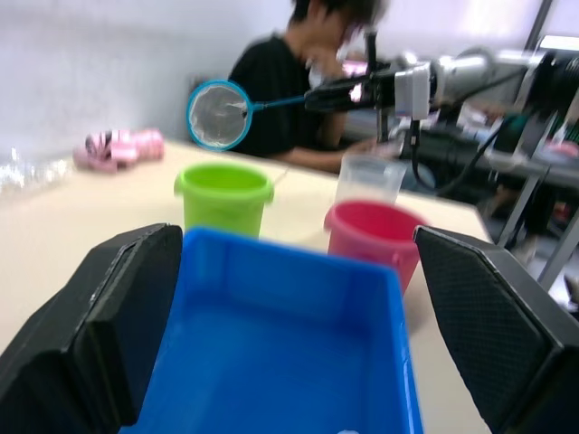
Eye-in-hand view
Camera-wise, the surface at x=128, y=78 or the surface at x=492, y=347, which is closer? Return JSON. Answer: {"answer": "surface at x=492, y=347"}
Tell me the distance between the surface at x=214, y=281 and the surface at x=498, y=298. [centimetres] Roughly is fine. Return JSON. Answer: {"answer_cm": 29}
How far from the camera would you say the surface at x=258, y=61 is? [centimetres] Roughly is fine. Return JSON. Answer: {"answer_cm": 100}
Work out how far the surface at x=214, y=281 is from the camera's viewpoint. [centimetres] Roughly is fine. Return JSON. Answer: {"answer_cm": 33}
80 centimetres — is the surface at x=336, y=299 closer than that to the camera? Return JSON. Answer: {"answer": true}
